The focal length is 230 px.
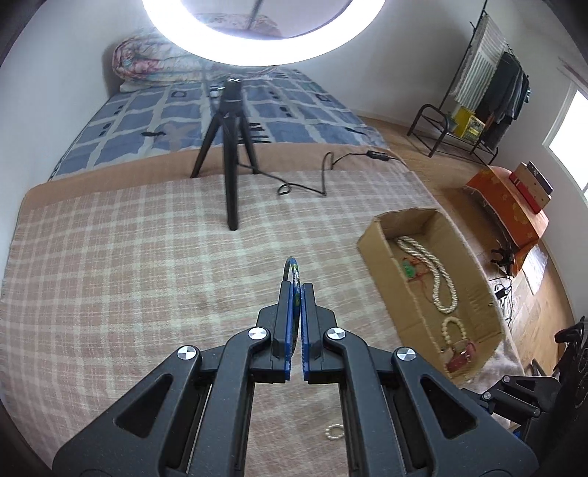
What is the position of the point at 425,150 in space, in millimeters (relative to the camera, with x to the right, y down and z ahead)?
(1101, -676, 1592)

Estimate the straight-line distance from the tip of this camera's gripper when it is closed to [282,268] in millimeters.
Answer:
159

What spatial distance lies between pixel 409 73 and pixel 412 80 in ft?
0.255

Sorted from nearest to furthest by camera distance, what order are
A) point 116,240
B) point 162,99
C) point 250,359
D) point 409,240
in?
point 250,359 → point 116,240 → point 409,240 → point 162,99

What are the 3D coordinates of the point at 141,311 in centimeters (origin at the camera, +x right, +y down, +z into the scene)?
(-17.8, 9.3, 20.7)

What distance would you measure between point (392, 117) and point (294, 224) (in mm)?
1980

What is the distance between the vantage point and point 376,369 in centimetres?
6.0

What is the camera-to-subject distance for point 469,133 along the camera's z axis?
1.506m

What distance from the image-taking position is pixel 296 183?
0.399 m

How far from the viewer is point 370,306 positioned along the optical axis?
0.278m

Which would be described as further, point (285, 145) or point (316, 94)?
point (316, 94)

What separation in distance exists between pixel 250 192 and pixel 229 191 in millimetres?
67

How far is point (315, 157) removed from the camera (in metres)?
0.467

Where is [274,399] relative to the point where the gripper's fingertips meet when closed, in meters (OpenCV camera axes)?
(-0.020, 0.139, 0.056)

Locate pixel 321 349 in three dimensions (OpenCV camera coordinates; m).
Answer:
(0.009, 0.041, 0.071)

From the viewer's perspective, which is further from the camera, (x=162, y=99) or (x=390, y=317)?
(x=162, y=99)

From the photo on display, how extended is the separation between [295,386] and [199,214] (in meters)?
0.261

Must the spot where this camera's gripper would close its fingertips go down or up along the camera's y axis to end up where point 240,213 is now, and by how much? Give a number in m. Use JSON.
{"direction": "up", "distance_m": 0.062}

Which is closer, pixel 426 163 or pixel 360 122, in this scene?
pixel 360 122

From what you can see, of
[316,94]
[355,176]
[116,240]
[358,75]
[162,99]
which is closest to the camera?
[116,240]

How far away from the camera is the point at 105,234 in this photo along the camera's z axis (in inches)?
9.73

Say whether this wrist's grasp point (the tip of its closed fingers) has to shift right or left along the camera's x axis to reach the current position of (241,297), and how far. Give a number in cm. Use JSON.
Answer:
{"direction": "left", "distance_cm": 6.1}

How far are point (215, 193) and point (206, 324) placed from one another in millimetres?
207

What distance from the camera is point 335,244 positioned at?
0.332 meters

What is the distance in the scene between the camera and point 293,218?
1.138 feet

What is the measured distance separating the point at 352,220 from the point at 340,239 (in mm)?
52

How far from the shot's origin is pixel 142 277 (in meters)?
0.231
